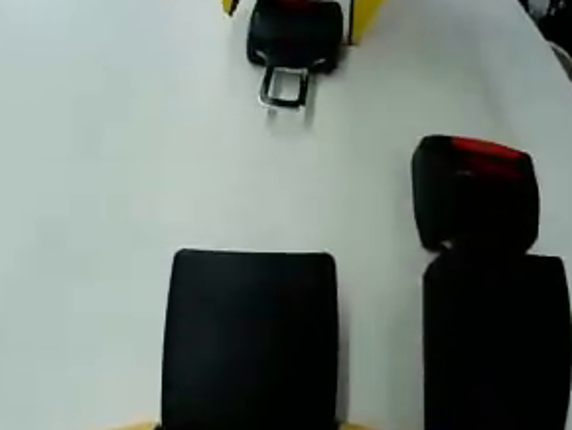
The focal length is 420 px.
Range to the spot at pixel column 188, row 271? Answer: 0.116 m.
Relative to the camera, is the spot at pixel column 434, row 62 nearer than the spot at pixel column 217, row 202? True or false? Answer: False.
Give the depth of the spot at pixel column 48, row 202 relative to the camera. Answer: 0.165 m.
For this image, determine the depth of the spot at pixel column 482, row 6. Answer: 0.283 m.
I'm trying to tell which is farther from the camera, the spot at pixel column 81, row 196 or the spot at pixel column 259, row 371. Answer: The spot at pixel column 81, row 196.
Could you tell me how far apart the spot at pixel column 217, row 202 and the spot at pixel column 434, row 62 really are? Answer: 0.160 m.
